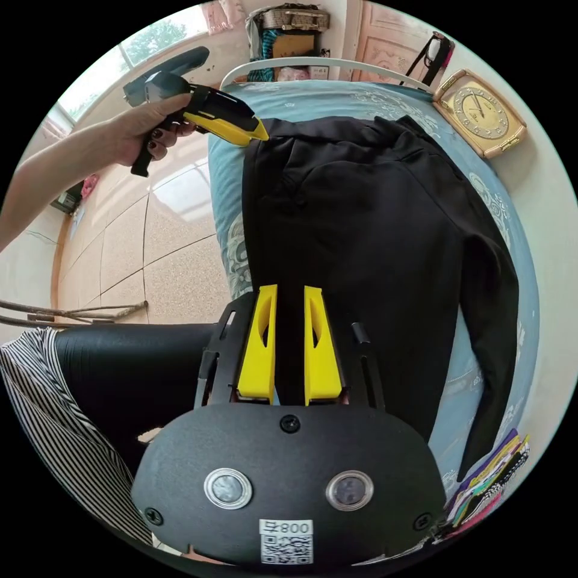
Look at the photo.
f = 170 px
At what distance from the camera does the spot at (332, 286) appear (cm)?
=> 14.5 centimetres
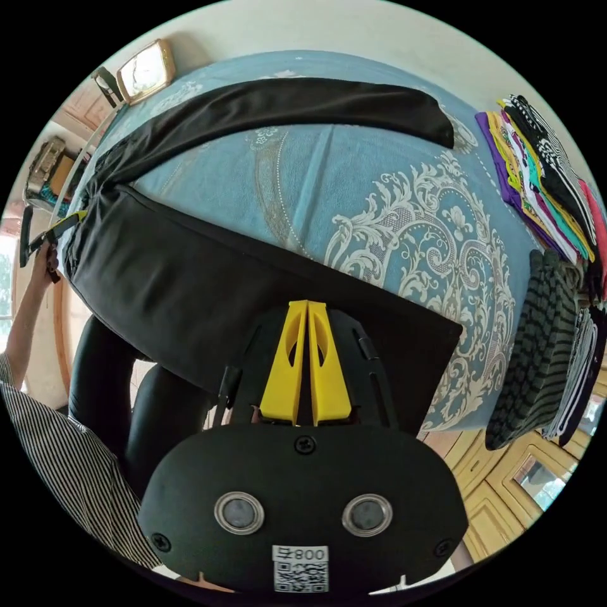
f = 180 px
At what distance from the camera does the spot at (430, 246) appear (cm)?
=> 17.6 centimetres
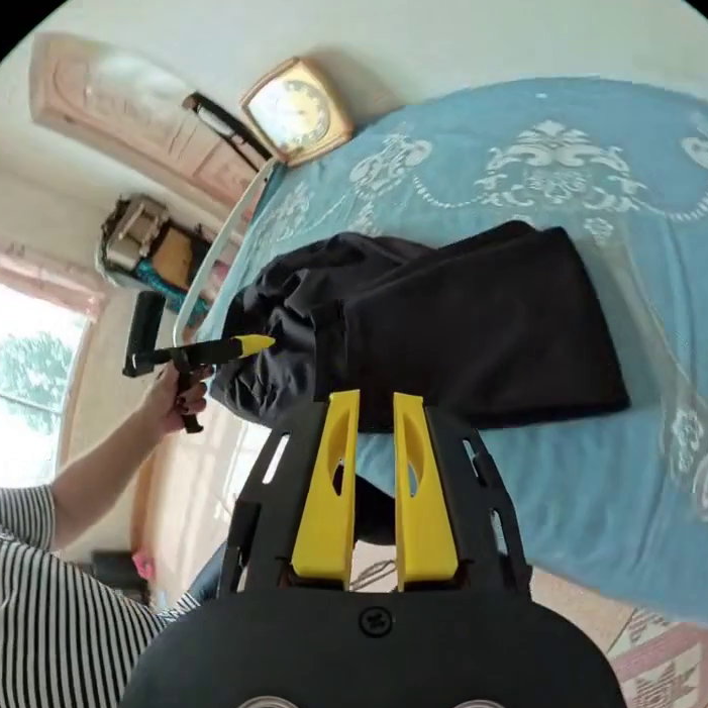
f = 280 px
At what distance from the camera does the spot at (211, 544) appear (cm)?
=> 137.3 centimetres
